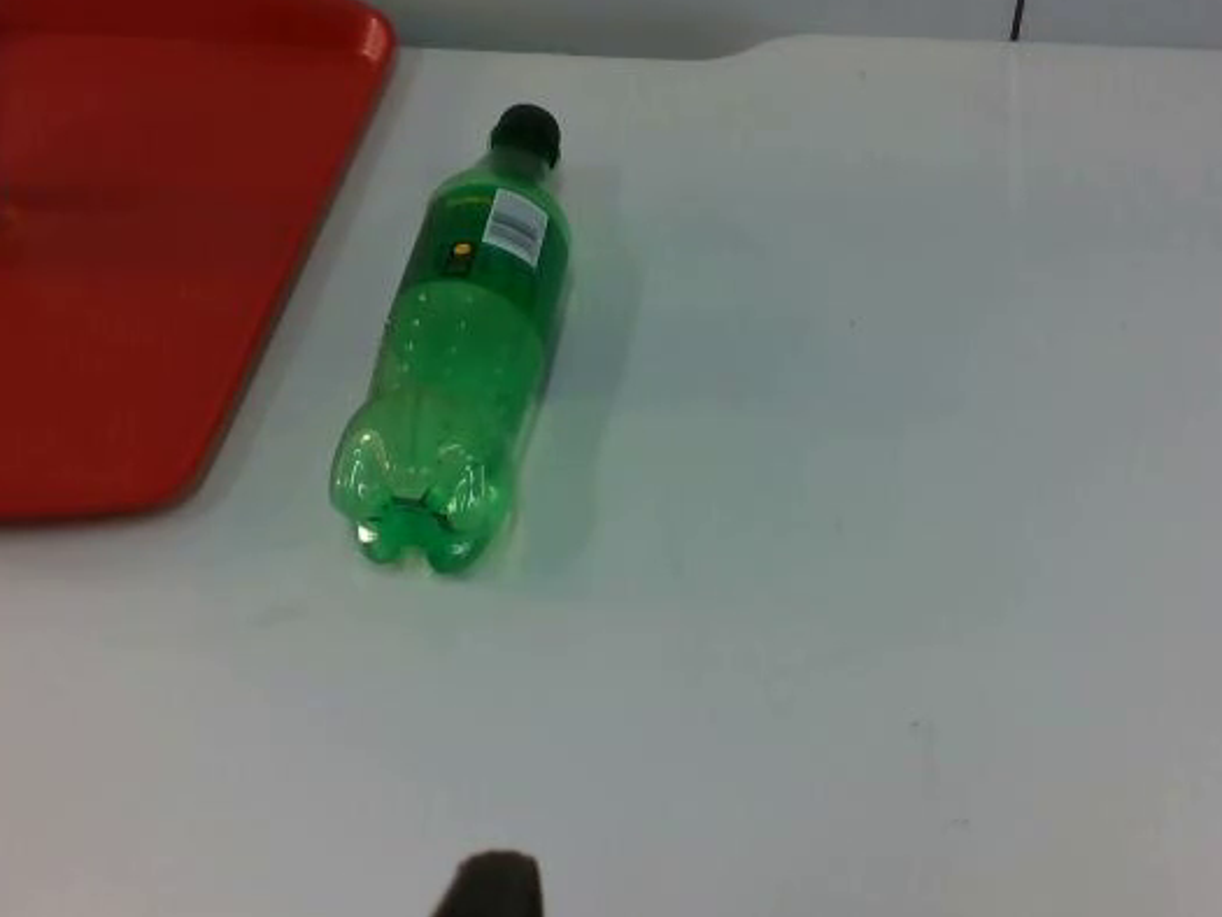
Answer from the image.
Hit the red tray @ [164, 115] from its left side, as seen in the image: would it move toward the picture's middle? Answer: yes
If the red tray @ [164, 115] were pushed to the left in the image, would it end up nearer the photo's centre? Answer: no
